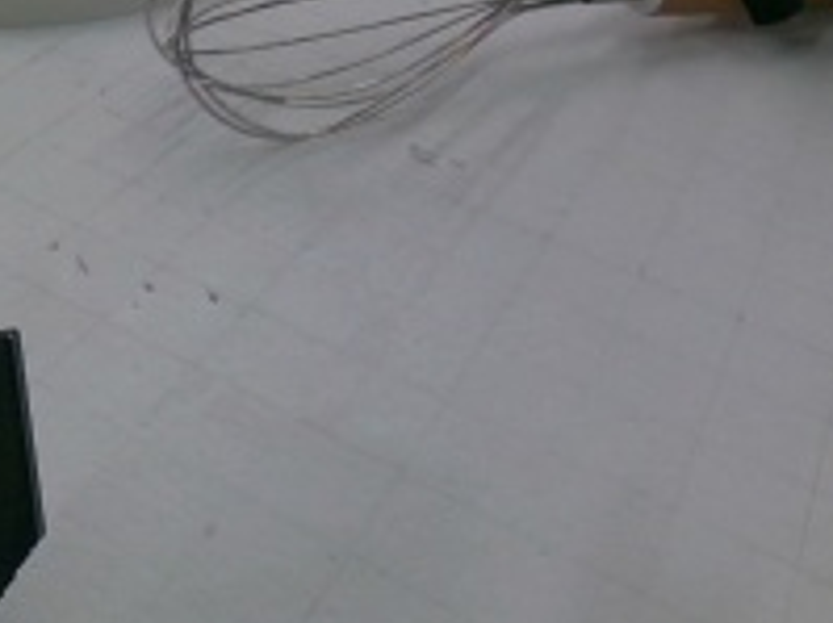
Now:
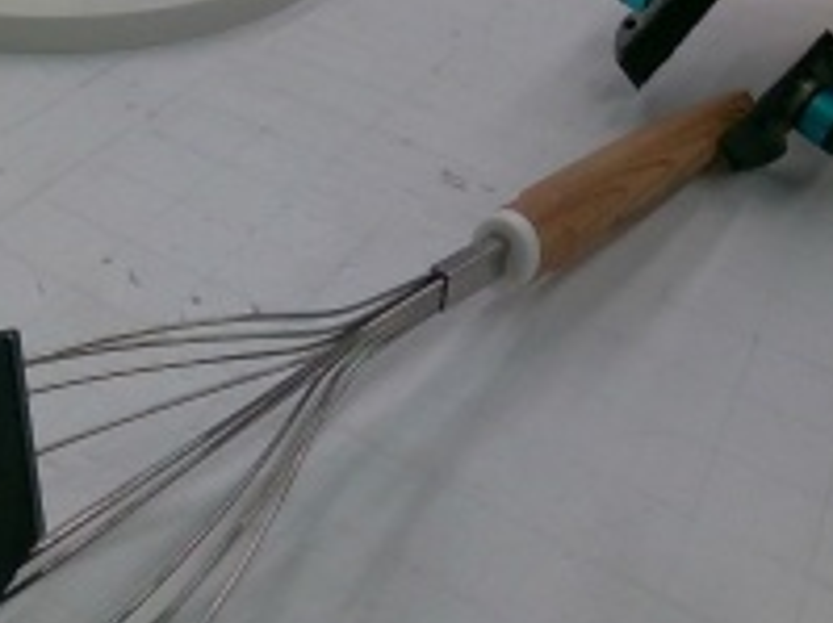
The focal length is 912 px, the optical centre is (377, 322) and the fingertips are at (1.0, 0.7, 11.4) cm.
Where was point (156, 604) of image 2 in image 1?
[108, 613]
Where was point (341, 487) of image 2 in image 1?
[301, 483]
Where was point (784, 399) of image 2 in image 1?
[771, 379]
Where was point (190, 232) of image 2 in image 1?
[143, 215]
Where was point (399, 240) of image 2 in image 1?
[365, 220]
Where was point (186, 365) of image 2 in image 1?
[136, 357]
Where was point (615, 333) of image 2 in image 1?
[592, 314]
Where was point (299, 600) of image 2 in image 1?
[255, 607]
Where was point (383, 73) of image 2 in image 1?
[348, 44]
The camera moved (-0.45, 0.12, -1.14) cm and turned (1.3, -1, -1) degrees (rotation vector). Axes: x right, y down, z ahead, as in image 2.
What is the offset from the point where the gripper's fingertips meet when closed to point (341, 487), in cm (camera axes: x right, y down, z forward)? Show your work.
Same point in image 1: (301, 483)
Lens distortion: small
Without the rotation = (301, 483) rotated by (-1.3, 1, 1) degrees = (314, 503)
Parallax in x = 314 - 341 = -27 px
Pixels from centre = 314 - 377 = -63 px
Depth = (focal length * move right - pixels from centre * move ahead) / parallax = (912 * (-0.45) - (-63) * (-1.14)) / (-27) = (-410.4 - 71.82) / (-27) = -482.22 / (-27) = 17.9 cm
Right of the camera = (x - centre x) * depth / focal length = (341 - 377) * 17.9 / 912 = -0.7 cm
Down from the camera = (y - centre y) * depth / focal length = (487 - 322) * 17.9 / 912 = 3.2 cm
From the fingertips = (right, down, depth) - fingertips = (-0.7, 3.2, 17.9) - (1.0, 0.7, 11.4) = (-1.7, 2.5, 6.5) cm
Between the fingers? no
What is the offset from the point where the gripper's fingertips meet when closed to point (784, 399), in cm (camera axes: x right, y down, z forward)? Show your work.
Same point in image 1: (771, 379)
Lens distortion: small
Without the rotation = (771, 379) rotated by (-1.3, 1, 1) degrees = (790, 407)
Parallax in y = 407 - 399 = 8 px, too small to triangulate
Depth by eye ~ 21.1 cm
Right of the camera = (x - centre x) * depth / focal length = (784 - 377) * 21.1 / 912 = 9.4 cm
Down from the camera = (y - centre y) * depth / focal length = (399 - 322) * 21.1 / 912 = 1.8 cm
From the fingertips = (right, down, depth) - fingertips = (9.4, 1.8, 21.1) - (1.0, 0.7, 11.4) = (8.4, 1.1, 9.7) cm
Between the fingers? no
